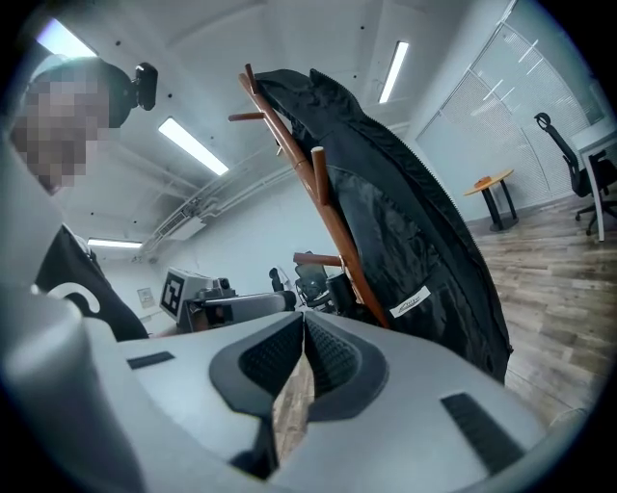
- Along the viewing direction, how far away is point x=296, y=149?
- 0.257 metres
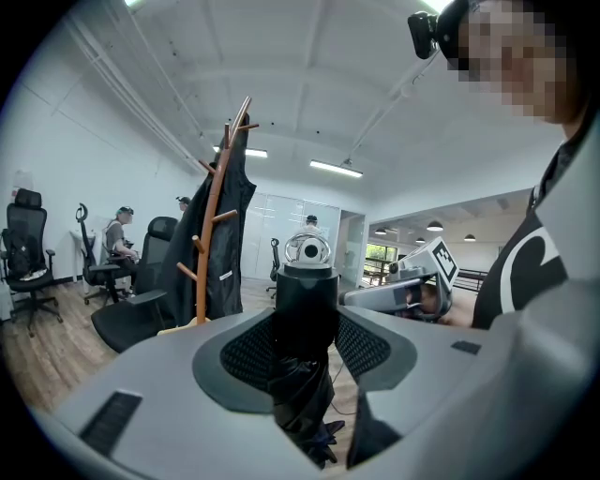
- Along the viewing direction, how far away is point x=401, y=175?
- 3.234 metres
